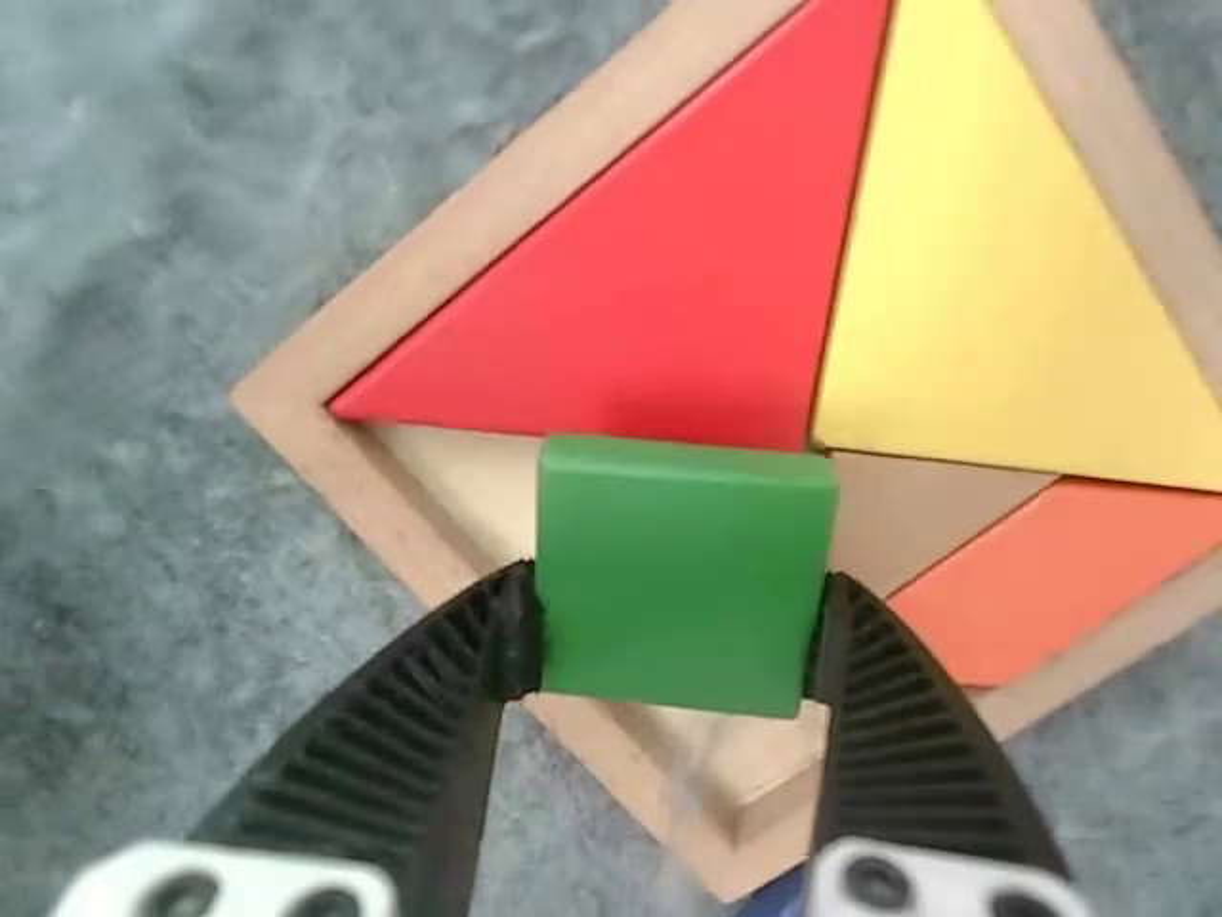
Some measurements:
[request] If something is placed just left of the yellow triangle at pixel column 1003, row 335 in the picture, is it on the side of the yellow triangle at pixel column 1003, row 335 that faces the green square?
[reply] Yes
[request] Turn the picture upside down. Is the green square now to the right or left of the yellow triangle at pixel column 1003, row 335?
[reply] Right
[request] Ranked by vertical place in the image, with rank 1 nearest the top edge, which of the yellow triangle at pixel column 1003, row 335 or the green square has the higher-numbered rank?
[reply] The green square
